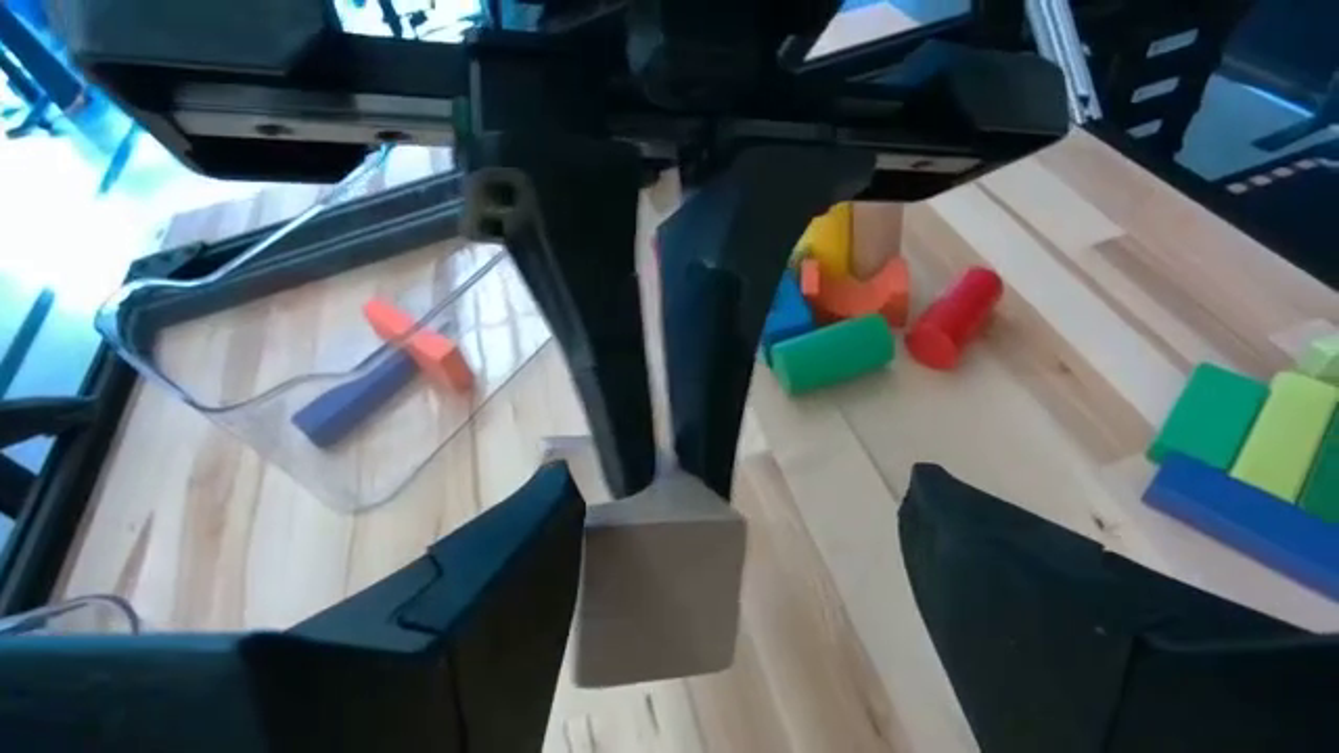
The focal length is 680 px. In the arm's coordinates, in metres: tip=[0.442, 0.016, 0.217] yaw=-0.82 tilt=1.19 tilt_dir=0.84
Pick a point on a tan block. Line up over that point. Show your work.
Tan block: at (660, 597)
Going straight down, the gripper lands at: (749, 538)
Offset right in the picture: about -0.017 m
Offset up in the picture: about -0.008 m
Picture right, in the arm's axes = (cos(yaw), sin(yaw)) = (cos(-0.82), sin(-0.82)) = (0.682, -0.731)
Picture up, in the arm's axes = (-sin(yaw), cos(yaw)) = (0.731, 0.682)
Move = offset right * picture right + offset up * picture up = -0.017 * (0.682, -0.731) + (-0.008) * (0.731, 0.682) = (-0.017, 0.007) m
Target = tip + move = (0.442, 0.016) + (-0.017, 0.007) = (0.425, 0.023) m
Length of the move = sqrt((-0.017)^2 + 0.007^2) = 0.018 m
Lined up before the move (within 0.02 m)? 0.018 < 0.02, so yes
